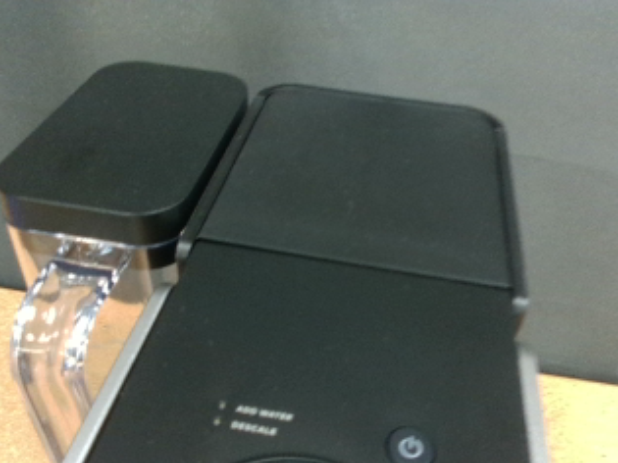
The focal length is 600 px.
the spot at (414, 208) camera depth = 230 millimeters
farther item, the spot at (73, 163) vs the spot at (473, 28) = the spot at (473, 28)
camera-to-spot at (432, 124) distance = 278 millimeters
point-to-point distance the spot at (432, 124)–the spot at (73, 163) = 156 millimeters
the spot at (114, 287) depth from viewpoint = 234 millimeters
the spot at (505, 36) farther than the spot at (232, 87) by = 126 millimeters
